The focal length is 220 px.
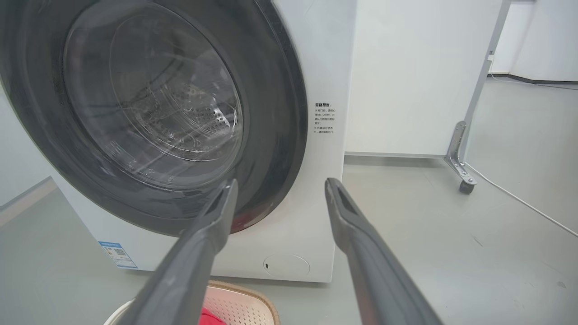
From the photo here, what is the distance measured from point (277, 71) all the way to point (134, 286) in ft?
2.153

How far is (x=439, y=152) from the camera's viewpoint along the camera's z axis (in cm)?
93.8

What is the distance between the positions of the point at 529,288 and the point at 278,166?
70.1 cm

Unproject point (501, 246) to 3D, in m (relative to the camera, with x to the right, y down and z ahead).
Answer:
(0.626, 0.197, 0.631)

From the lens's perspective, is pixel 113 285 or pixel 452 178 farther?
pixel 452 178

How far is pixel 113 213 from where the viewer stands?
1.437ft

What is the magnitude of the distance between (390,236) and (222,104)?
0.618m

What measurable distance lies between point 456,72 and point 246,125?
85.1 cm

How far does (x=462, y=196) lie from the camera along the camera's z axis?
839 millimetres

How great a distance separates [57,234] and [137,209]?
65.6 centimetres

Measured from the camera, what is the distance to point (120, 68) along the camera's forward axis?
348 mm

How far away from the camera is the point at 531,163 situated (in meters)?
0.996

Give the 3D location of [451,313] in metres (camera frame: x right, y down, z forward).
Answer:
(0.372, 0.306, 0.492)

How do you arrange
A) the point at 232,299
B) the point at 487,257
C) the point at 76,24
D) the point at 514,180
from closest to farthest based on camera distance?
the point at 76,24 → the point at 232,299 → the point at 487,257 → the point at 514,180

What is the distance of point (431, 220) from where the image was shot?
0.743 meters

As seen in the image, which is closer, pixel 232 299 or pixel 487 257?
pixel 232 299

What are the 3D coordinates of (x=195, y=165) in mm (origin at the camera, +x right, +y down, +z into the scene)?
(-173, -26, 413)

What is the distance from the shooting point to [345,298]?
1.769 ft

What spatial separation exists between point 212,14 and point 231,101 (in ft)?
0.379

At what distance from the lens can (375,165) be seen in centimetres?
107.5

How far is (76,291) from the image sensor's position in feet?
1.882

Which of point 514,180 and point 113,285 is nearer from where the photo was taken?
point 113,285

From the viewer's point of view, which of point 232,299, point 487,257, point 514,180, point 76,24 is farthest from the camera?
point 514,180
